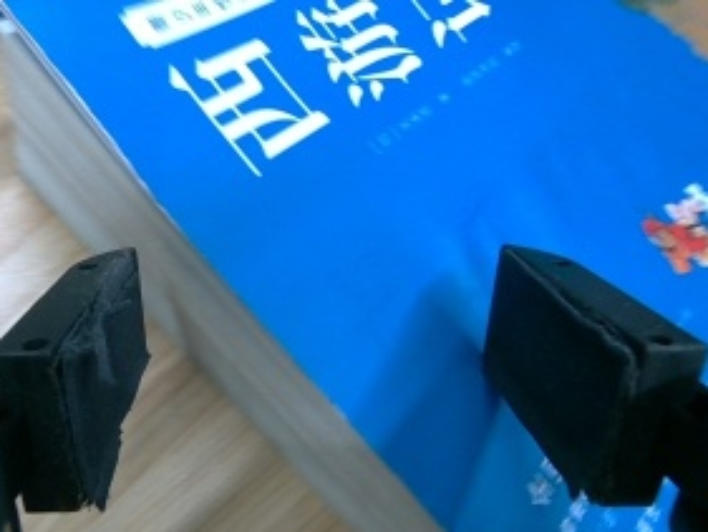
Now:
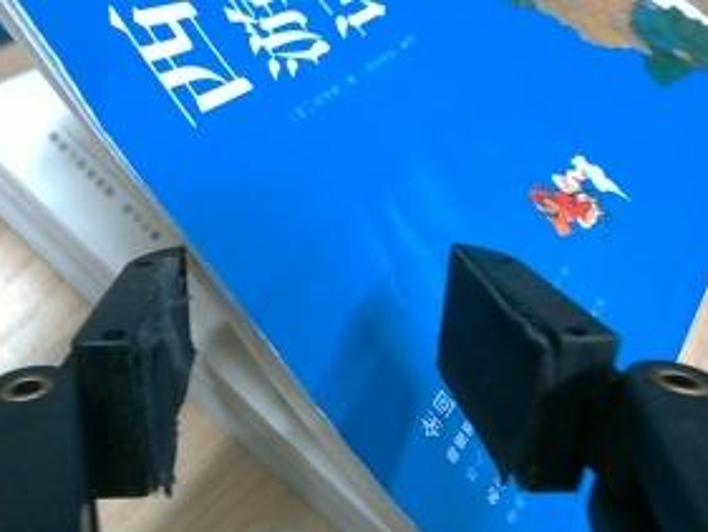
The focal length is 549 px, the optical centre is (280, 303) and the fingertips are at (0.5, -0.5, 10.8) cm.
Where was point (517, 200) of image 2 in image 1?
[627, 230]
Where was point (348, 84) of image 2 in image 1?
[441, 102]
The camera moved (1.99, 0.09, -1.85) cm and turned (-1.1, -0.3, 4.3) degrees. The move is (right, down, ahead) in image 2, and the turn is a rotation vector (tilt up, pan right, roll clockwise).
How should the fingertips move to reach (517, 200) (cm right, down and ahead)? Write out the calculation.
In image 1: (627, 230)
Lens distortion: small
Corrected for the turn = (627, 230) rotated by (1.1, 0.3, -4.3) degrees = (625, 193)
Disparity in x = 625 − 517 = 108 px
Pixels from centre = 625 − 280 = 345 px
Depth = (focal length × move right − pixels from centre × move ahead) ÷ disparity = (549 × 1.99 − 345 × (-1.85)) ÷ 108 = (1092.51 − (-638.25)) ÷ 108 = 1730.76 ÷ 108 = 16.0 cm
Right of the camera = (x − centre x) × depth ÷ focal length = (517 − 280) × 16.0 ÷ 549 = 6.9 cm
Down from the camera = (y − centre y) × depth ÷ focal length = (200 − 303) × 16.0 ÷ 549 = -3.0 cm
From the fingertips = (right, down, depth) − fingertips = (6.9, -3.0, 16.0) − (0.5, -0.5, 10.8) = (6.4, -2.5, 5.2) cm
Between the fingers? no
